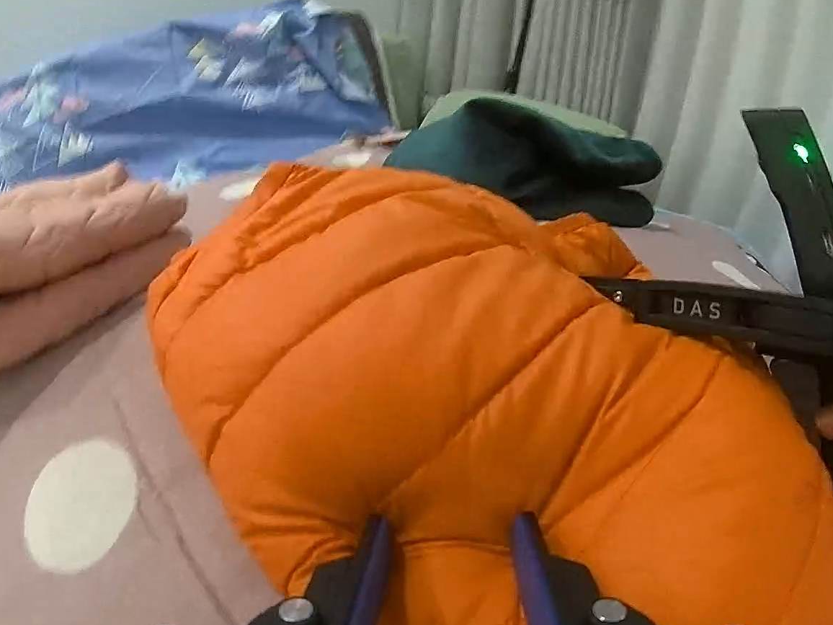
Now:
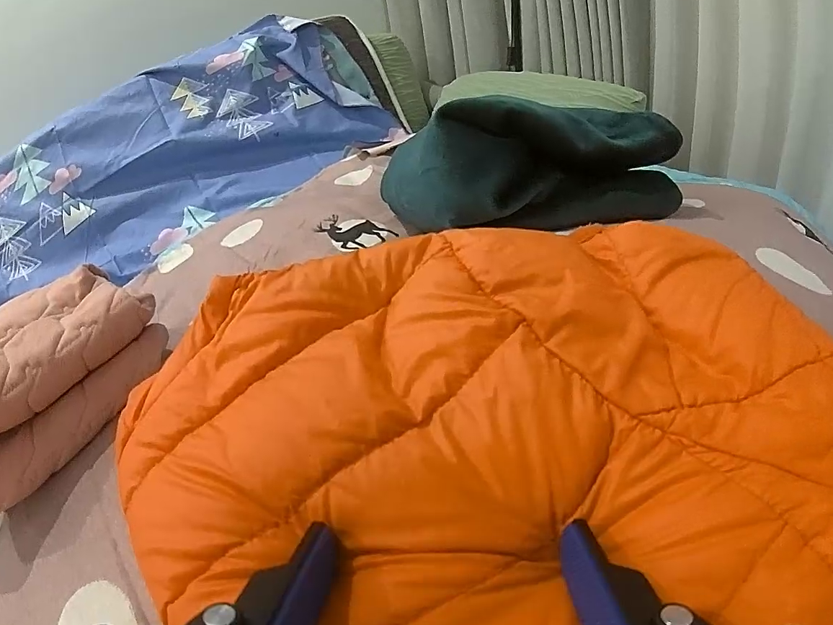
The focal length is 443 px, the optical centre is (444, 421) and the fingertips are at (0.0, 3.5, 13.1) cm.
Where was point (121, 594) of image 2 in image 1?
[119, 451]
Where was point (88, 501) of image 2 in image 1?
[88, 371]
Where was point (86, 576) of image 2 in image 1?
[76, 436]
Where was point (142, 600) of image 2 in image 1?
[147, 456]
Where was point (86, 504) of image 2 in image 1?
[85, 373]
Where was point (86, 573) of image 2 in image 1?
[78, 433]
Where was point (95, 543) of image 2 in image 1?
[92, 406]
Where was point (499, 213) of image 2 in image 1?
[506, 195]
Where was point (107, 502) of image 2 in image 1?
[112, 368]
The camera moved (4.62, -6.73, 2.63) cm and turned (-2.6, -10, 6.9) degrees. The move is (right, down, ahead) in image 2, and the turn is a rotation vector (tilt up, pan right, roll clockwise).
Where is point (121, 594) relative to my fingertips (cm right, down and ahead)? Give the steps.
Same point in image 1: (119, 451)
Lens distortion: too large to triangulate
Depth ~ 17.6 cm
Right of the camera ~ -17.3 cm
Down from the camera ~ 9.3 cm
Offset = (right, down, depth) - fingertips = (-17.3, 9.3, 17.6) - (0.0, 3.5, 13.1) = (-17.3, 5.8, 4.5) cm
Between the fingers? no
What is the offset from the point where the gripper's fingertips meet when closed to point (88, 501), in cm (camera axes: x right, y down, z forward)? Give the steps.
Same point in image 1: (88, 371)
Lens distortion: too large to triangulate
Depth ~ 21.0 cm
Right of the camera ~ -22.6 cm
Down from the camera ~ 5.1 cm
Offset = (right, down, depth) - fingertips = (-22.6, 5.1, 21.0) - (0.0, 3.5, 13.1) = (-22.6, 1.6, 7.9) cm
Between the fingers? no
